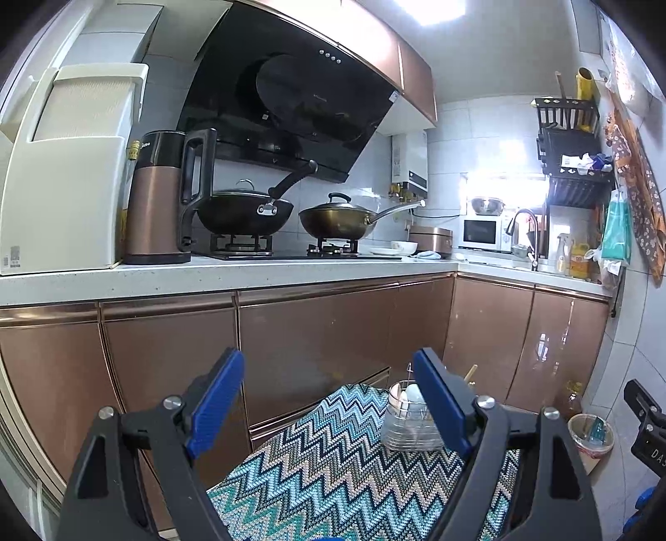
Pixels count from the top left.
Quick one: pixel (444, 193) nearer the lens than pixel (448, 310)? Yes or no?

no

What is the distance between the camera and pixel (386, 329)?

Roughly 82.5 cm from the viewpoint.

What's farther from the viewpoint: pixel (536, 281) or pixel (130, 327)?

Farther: pixel (536, 281)

